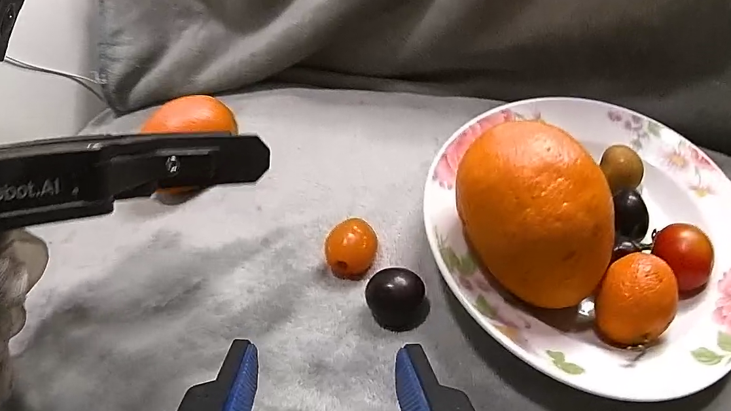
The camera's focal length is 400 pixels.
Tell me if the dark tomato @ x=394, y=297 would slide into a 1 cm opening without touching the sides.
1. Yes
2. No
2.
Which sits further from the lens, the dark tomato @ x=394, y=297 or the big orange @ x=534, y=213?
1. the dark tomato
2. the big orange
1.
